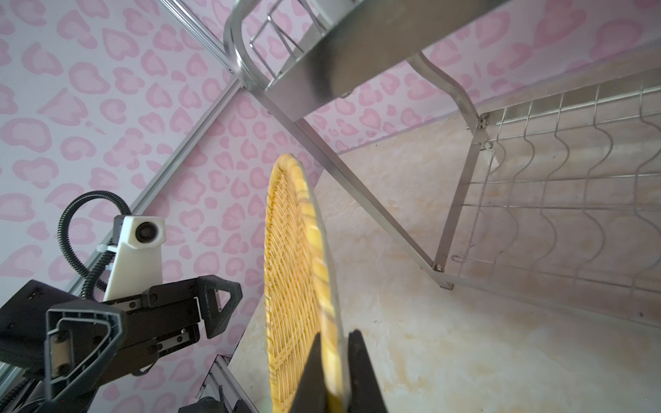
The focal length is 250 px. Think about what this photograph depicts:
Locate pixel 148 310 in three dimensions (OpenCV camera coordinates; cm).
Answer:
(-18.5, 9.9, 25.3)

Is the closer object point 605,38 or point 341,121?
point 605,38

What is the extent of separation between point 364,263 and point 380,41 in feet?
1.519

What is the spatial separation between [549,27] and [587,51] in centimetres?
7.7

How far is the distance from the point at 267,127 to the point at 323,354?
2.943ft

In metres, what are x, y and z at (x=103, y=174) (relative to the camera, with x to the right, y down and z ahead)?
(-0.555, -0.072, 0.610)

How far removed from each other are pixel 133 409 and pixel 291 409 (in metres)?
0.867

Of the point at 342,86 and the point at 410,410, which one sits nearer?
the point at 342,86

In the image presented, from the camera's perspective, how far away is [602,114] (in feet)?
1.171

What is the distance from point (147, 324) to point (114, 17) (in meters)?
0.770

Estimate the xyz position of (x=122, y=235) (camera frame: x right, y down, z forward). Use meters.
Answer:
(-0.211, 0.028, 0.253)

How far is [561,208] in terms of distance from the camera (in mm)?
329

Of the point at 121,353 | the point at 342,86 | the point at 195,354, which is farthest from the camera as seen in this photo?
the point at 195,354

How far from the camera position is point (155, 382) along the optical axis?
2.166 ft

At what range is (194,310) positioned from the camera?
0.292 m

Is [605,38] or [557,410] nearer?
[557,410]

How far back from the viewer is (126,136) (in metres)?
0.640

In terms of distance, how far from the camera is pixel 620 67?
0.377m

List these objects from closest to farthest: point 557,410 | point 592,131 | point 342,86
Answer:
point 342,86 < point 557,410 < point 592,131

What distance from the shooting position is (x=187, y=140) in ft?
2.266

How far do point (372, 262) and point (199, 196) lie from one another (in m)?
0.548

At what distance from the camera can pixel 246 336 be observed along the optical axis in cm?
69.9

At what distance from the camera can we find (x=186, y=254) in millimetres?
716
